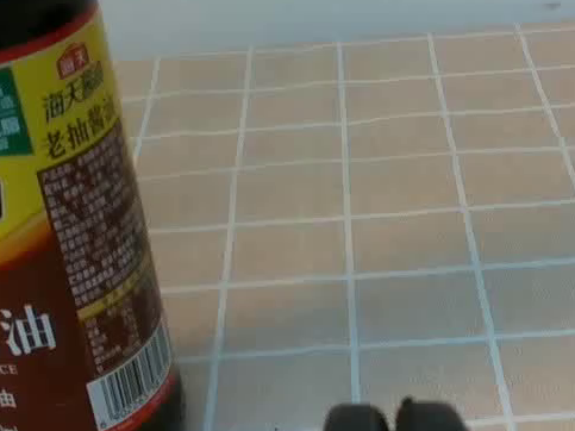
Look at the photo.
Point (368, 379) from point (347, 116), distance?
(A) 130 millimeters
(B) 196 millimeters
(B)

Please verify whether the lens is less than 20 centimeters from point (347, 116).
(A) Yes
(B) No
(B)

